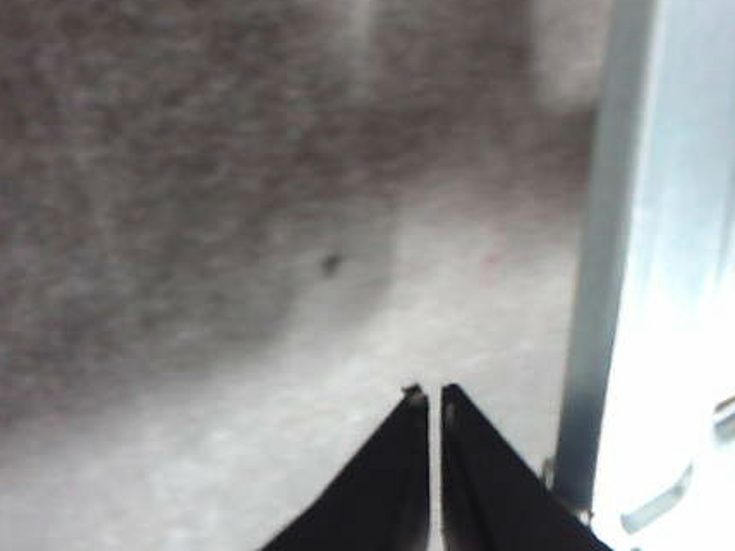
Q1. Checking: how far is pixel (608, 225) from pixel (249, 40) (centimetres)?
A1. 5.9 cm.

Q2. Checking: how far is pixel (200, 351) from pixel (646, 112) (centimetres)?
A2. 7.6 cm.

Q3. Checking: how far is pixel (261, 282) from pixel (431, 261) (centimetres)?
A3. 3.7 cm.

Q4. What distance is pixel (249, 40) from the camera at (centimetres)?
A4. 10.7 cm.

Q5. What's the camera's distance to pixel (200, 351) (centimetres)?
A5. 12.2 cm.

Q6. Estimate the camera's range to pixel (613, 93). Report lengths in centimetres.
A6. 11.4 cm.

